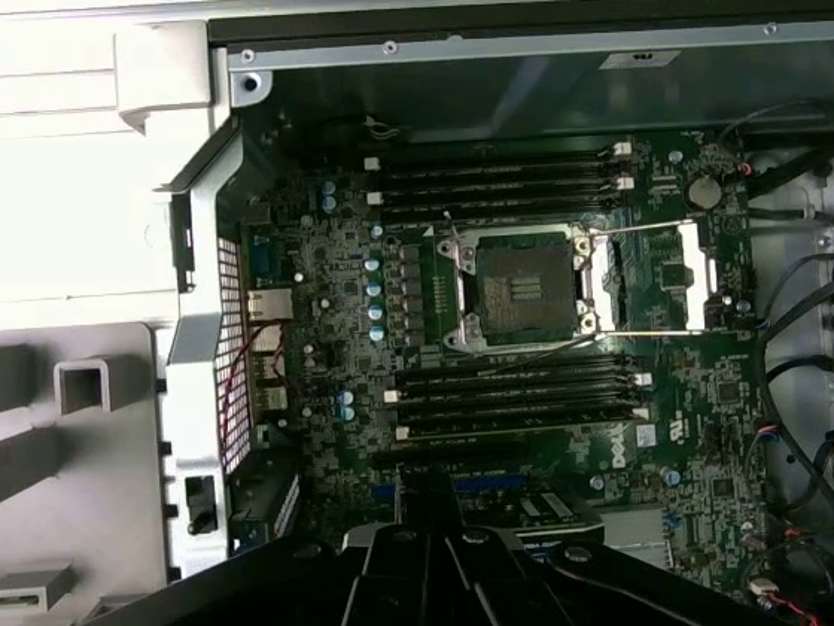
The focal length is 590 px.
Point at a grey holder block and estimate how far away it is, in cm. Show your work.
Location: (102, 380)
Edges: (54, 387), (135, 382)
Size in the image = √((135 - 54)² + (387 - 382)²) = 81 px
True size ≈ 4.4 cm
Distance = focal length × true size / size in the image = 590 × 4.4 / 81 = 32.0 cm
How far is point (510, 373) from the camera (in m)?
0.356
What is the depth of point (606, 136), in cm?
35.9
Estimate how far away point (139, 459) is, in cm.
36.5
